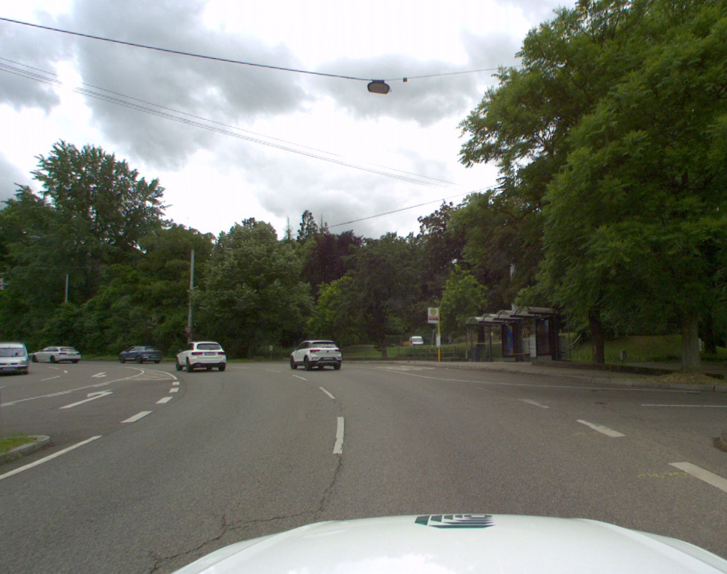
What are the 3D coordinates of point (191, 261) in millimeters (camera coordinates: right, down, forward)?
(-19120, -2613, 59908)

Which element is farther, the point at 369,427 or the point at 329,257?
the point at 329,257

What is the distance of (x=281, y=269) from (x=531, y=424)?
138ft

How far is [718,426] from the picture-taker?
6.57 m

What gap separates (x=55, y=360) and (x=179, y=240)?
17608 mm

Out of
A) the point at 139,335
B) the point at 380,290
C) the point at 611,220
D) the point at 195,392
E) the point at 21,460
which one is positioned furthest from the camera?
the point at 139,335

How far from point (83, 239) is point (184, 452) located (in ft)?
199

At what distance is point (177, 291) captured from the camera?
200 feet

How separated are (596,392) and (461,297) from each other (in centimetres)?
2256

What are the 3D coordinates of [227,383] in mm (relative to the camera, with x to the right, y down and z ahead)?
(-4893, 3630, 18669)

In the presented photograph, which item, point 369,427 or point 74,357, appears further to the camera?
point 74,357

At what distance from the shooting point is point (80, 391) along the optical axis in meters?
17.9

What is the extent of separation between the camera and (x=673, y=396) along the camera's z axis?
33.6 ft

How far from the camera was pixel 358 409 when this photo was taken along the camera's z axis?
1048cm

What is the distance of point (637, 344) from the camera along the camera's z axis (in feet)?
132

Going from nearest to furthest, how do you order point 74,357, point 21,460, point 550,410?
point 21,460
point 550,410
point 74,357

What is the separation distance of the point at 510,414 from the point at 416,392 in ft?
14.4

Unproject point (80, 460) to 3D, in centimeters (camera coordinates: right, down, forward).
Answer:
(-379, 240, 710)

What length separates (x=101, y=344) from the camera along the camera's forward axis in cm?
5625

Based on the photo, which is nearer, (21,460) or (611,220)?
(21,460)

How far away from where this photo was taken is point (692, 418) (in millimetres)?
7342

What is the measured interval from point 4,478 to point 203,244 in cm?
5647

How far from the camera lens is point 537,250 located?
19.8 m
